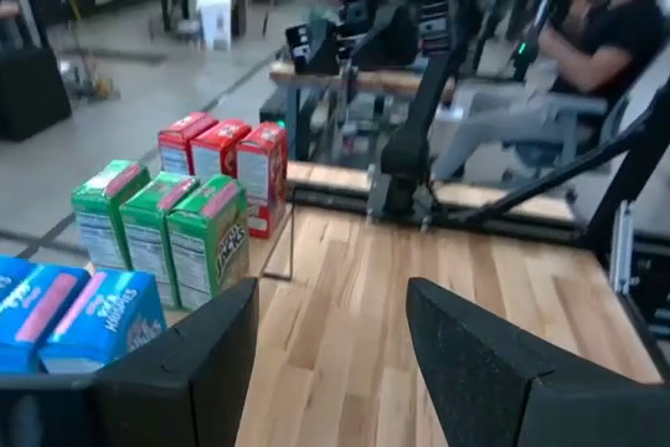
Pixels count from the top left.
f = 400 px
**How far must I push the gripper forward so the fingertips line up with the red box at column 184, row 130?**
approx. 15.1 in

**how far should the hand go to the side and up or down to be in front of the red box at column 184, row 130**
5.9 in to the left and 0.0 in up

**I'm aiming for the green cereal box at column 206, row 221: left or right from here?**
left

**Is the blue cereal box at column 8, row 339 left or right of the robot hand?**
left

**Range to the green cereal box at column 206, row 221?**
approx. 13.1 in

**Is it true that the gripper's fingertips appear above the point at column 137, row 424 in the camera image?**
yes

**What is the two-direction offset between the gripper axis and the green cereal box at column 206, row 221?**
3.5 in to the left and 2.1 in down

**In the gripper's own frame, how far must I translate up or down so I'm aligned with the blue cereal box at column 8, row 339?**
3.2 in down

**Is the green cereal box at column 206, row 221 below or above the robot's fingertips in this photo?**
above

